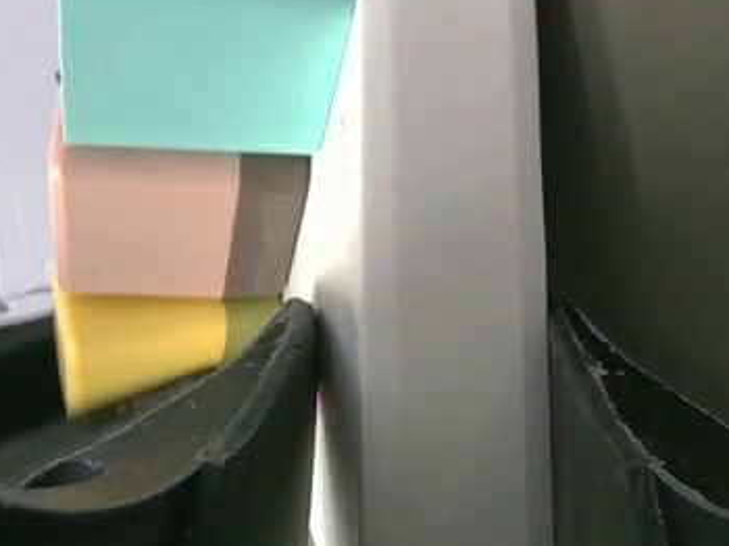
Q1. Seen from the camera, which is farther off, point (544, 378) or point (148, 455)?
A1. point (544, 378)

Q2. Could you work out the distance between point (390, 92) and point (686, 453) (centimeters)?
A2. 7

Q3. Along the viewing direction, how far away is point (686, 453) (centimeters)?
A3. 8

